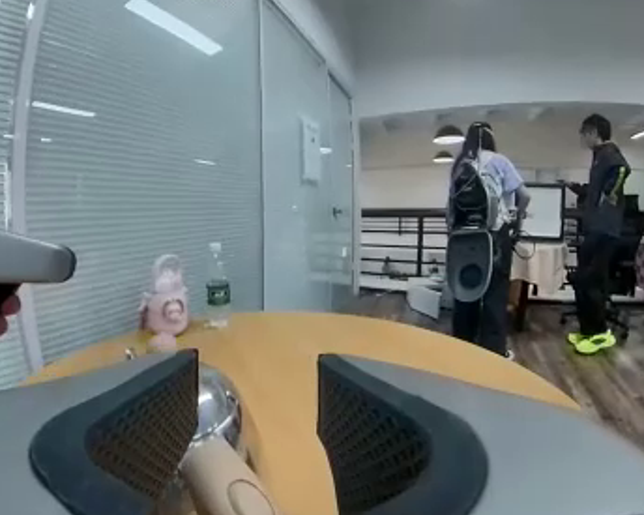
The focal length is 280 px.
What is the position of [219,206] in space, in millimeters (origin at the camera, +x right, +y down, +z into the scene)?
(-419, -206, 1108)

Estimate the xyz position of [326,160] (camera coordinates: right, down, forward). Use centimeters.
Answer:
(5.8, -80.2, 228.9)

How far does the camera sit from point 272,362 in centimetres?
59.6

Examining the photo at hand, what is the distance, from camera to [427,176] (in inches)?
223.53

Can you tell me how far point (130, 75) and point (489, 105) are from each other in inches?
134.98

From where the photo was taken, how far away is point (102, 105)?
0.566m

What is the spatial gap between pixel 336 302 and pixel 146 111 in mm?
2393

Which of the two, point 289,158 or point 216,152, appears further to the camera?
point 289,158

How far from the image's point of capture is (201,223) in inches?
40.17

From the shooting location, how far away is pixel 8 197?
390 millimetres

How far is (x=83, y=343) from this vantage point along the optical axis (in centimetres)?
61.5

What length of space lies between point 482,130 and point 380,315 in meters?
1.862

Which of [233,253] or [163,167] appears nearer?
[163,167]

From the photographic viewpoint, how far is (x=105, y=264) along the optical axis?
2.179 ft

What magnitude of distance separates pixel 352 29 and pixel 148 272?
3.741 meters

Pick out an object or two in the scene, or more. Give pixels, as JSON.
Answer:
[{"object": "handle", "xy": [234, 510]}]

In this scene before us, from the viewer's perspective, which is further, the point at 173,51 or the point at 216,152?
the point at 216,152

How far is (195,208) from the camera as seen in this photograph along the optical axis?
0.981 metres
